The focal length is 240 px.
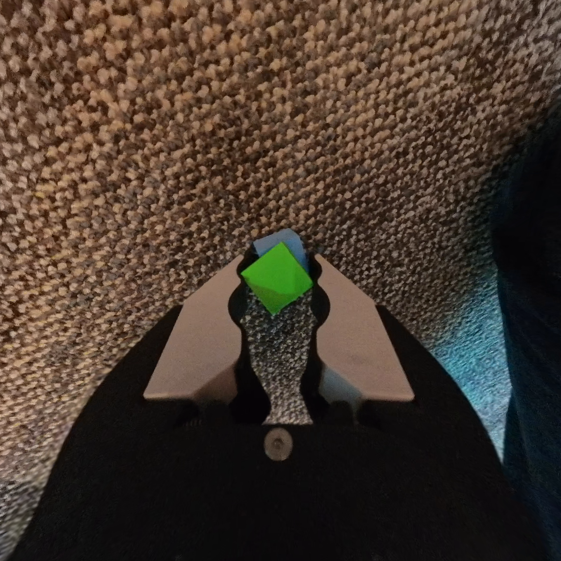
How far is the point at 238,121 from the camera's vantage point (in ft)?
0.408

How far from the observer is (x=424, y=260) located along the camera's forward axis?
0.186m

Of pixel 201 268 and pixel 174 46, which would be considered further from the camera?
pixel 201 268

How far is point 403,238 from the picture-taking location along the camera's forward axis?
0.175 m

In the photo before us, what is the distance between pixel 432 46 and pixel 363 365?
0.174 metres

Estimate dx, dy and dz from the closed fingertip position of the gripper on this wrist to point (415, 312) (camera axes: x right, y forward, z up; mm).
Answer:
(119, 56, -44)

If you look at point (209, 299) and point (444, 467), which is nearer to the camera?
point (444, 467)

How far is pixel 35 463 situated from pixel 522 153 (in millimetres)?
433

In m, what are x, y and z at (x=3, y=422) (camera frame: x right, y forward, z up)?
(-0.195, 0.166, -0.100)

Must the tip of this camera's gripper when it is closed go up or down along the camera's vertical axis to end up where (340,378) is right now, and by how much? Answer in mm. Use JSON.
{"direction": "down", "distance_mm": 43}

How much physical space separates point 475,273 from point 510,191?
0.075 meters

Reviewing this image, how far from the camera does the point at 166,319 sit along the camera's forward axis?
86 millimetres

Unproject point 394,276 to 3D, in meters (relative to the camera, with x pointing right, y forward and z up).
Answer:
(0.090, 0.187, 0.003)

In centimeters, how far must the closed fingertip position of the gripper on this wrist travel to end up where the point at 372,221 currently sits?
7.0

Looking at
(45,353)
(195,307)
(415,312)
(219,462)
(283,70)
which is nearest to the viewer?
(219,462)

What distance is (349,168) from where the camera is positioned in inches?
5.76

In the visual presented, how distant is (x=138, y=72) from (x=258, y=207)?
0.268 feet

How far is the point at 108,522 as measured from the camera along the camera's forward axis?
1.56 inches

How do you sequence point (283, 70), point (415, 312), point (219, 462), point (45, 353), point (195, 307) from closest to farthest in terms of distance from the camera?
point (219, 462) < point (195, 307) < point (283, 70) < point (45, 353) < point (415, 312)

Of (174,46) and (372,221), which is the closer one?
(174,46)

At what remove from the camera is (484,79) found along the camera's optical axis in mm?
141

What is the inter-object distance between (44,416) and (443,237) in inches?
12.79

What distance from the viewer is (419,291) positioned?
7.79 inches

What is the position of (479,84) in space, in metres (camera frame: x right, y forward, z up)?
(0.120, 0.142, 0.118)

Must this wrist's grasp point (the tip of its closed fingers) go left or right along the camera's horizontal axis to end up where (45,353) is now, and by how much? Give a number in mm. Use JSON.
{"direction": "left", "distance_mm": 152}

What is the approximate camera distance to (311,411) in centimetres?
22.8

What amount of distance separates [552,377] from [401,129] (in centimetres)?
16.5
